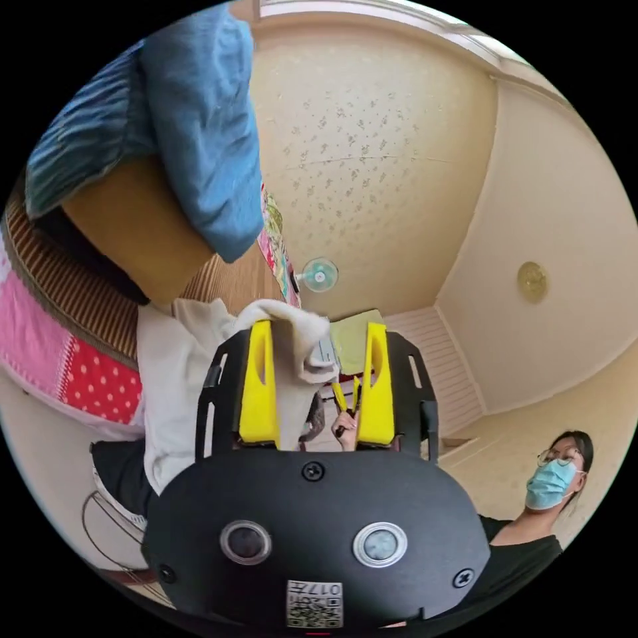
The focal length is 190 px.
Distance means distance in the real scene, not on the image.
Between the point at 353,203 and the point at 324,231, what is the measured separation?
47.1cm

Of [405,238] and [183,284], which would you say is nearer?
[183,284]

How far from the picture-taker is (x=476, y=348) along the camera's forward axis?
9.254ft

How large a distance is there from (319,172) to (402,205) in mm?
1097

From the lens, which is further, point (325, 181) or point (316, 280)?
point (316, 280)

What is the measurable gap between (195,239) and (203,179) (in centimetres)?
8.2

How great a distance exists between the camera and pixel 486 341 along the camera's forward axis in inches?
99.60

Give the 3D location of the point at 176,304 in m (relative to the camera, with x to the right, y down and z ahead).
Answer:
(-0.262, -0.038, 0.277)

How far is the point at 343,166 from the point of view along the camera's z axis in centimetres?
145.2

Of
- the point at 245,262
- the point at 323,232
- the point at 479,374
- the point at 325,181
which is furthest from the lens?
the point at 479,374

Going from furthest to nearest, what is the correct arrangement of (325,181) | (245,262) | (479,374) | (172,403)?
(479,374), (325,181), (245,262), (172,403)

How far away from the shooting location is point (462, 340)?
3206 millimetres

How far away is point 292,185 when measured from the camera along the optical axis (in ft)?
5.039

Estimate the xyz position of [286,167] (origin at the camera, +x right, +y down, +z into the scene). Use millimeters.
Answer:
(-326, -1475, 1363)

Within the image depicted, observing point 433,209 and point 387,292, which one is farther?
point 387,292

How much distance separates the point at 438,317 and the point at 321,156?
3.894 metres

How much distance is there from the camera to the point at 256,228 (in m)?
0.248

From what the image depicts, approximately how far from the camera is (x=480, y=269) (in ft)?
7.702

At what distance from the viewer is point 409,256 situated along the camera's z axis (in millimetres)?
2639

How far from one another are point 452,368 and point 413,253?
2.385m

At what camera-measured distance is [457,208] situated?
1930 mm

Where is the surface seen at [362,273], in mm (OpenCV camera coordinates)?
(629, -799, 2786)

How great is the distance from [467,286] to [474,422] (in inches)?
99.83
